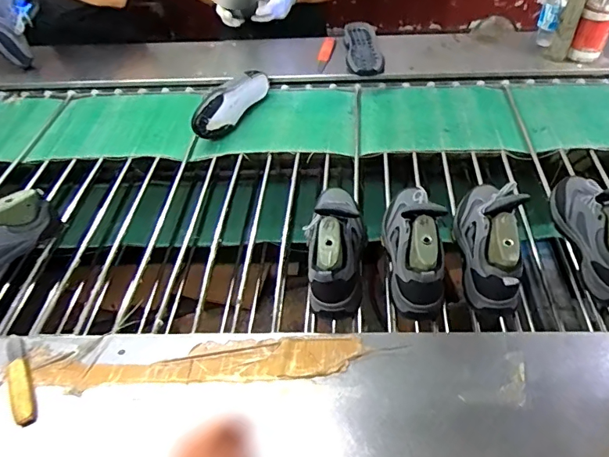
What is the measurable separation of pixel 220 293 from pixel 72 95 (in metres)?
0.681

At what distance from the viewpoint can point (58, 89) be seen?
4.163 feet

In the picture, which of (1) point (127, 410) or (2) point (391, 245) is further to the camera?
(2) point (391, 245)

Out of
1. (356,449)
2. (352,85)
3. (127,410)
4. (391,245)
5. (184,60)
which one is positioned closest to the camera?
(356,449)

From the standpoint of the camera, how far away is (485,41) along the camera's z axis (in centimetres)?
135.2

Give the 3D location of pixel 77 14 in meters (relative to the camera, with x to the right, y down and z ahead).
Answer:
(-0.645, -0.611, 1.355)

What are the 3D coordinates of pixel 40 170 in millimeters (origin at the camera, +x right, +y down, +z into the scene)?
(-605, -135, 1102)

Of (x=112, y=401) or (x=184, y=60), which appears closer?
(x=112, y=401)

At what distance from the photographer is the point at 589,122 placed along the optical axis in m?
1.084

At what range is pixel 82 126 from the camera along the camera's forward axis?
1174 millimetres

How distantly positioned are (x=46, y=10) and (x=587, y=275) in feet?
4.724

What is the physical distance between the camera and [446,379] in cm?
65.8

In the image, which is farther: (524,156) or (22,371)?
(524,156)

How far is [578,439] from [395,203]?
482 mm

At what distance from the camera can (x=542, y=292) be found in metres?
1.143

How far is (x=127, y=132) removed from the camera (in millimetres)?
1154

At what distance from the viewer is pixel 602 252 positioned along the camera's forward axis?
2.429 feet

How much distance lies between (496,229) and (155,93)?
960 mm

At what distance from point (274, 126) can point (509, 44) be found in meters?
0.802

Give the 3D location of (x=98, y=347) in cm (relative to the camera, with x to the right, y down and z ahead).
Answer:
(-32.9, 19.1, 75.9)

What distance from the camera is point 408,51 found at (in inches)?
50.55

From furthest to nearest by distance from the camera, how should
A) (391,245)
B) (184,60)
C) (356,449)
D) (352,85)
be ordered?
(184,60) > (352,85) > (391,245) > (356,449)

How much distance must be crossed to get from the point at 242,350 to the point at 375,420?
0.756ft
